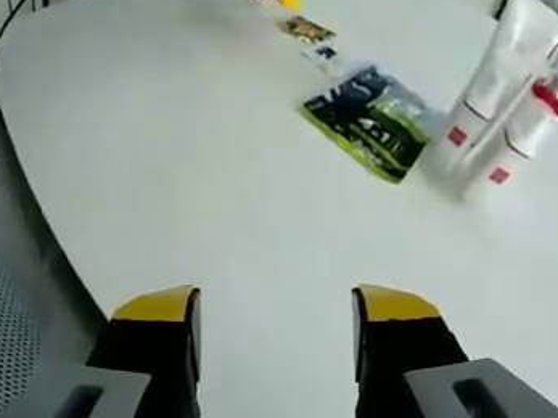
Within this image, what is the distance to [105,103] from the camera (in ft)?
0.844

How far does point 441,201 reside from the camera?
0.946 feet

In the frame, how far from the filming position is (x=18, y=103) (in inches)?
9.05

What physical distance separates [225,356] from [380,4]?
0.641 meters

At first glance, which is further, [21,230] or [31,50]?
[31,50]

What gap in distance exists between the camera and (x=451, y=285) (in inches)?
9.53

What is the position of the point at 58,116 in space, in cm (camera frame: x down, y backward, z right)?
(-6.9, -23.6, -18.7)

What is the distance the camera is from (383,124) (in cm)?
32.2

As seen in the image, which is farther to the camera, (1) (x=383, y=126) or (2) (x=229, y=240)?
(1) (x=383, y=126)

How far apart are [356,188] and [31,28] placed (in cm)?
41.0

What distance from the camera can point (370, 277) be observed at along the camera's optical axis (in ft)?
0.762

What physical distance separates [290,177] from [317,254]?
6.7 cm

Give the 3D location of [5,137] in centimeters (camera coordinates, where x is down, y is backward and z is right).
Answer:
(-4.7, -21.3, -22.9)

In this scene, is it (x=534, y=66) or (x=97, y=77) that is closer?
(x=534, y=66)

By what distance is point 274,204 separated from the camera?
247 millimetres

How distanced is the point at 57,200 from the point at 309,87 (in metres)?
0.260

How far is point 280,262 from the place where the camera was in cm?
22.4

